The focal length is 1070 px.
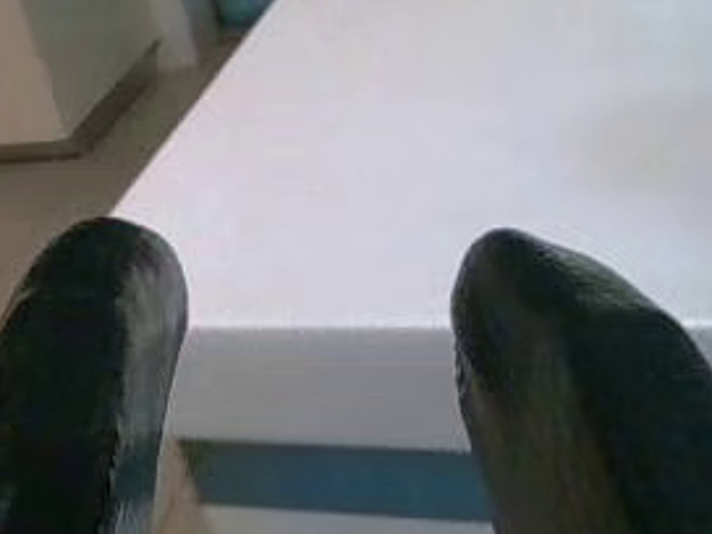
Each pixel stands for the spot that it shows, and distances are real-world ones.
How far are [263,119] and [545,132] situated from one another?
9.1cm

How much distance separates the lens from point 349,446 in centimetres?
25.5

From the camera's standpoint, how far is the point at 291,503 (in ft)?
0.945

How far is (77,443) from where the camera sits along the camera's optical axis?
65mm

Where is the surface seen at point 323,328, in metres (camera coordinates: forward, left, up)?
(0.236, 0.007, -0.013)

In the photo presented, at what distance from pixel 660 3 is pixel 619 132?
0.291 feet

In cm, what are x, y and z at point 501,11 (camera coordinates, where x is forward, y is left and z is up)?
(37.0, -5.0, 8.8)

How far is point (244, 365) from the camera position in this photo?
9.71 inches

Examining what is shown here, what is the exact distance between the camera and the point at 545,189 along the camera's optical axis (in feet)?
0.871

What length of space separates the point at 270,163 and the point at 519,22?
109mm

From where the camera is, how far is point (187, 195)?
0.983ft

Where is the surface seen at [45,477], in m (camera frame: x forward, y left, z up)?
(0.063, 0.018, -0.012)

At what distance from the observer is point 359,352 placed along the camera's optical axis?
237 mm

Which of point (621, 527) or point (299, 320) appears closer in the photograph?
point (621, 527)

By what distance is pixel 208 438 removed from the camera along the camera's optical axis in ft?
0.866

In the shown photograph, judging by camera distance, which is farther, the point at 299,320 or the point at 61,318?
the point at 299,320

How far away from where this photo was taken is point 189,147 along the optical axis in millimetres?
325

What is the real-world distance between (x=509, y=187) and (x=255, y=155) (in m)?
0.081

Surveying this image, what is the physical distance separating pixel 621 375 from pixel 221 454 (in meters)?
0.221

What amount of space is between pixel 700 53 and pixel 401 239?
11.6cm
